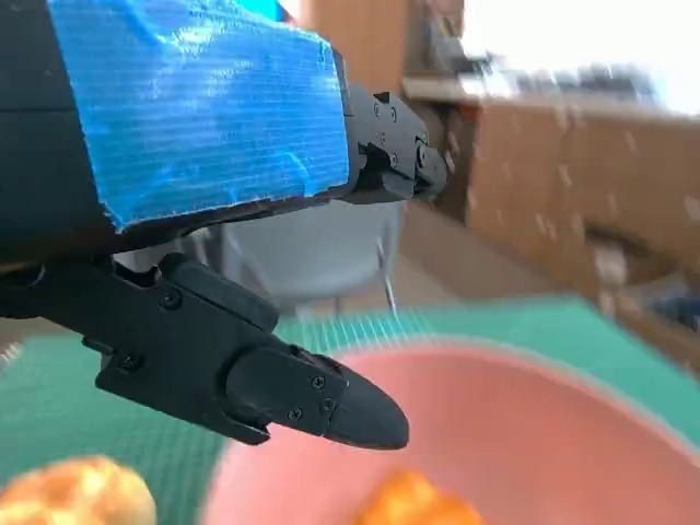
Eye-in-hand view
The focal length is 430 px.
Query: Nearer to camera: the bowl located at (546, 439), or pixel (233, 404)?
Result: pixel (233, 404)
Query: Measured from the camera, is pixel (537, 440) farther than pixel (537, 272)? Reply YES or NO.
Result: NO
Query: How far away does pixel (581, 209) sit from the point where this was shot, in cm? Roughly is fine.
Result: 197 centimetres
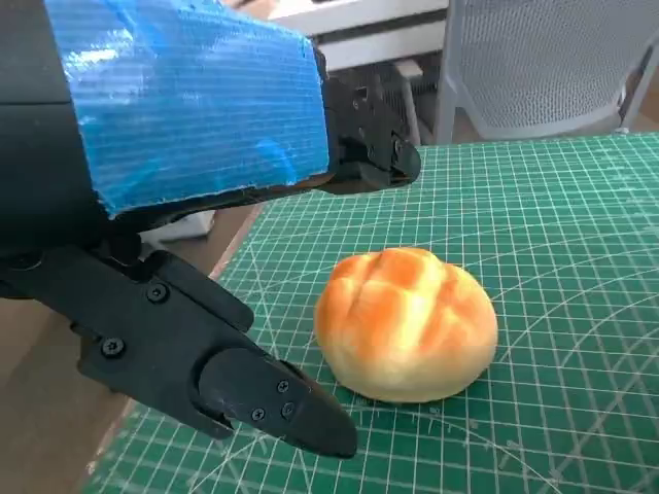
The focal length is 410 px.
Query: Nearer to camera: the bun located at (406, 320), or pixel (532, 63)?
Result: the bun located at (406, 320)
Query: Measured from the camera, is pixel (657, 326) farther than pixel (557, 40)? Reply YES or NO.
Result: NO
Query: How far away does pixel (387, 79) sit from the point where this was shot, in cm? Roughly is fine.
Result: 98 centimetres
